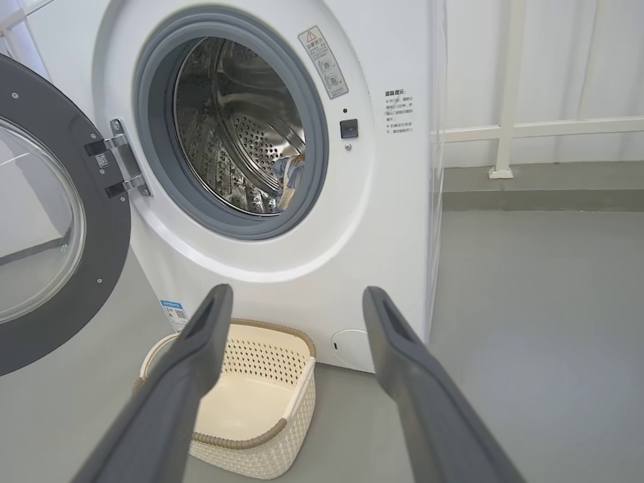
Any idea how far the basket seen at (254,402) is from the point at (249,184)? Tell me briefly. Around 43.1 cm, point to point.
Which one is closer to the lens, the basket seen at (254,402) or the point at (554,45), in this image? Tell me briefly. Going with the basket seen at (254,402).
Next, the distance between the point at (554,45) and the point at (397,92). Tell me briefly. roughly 93.9 cm
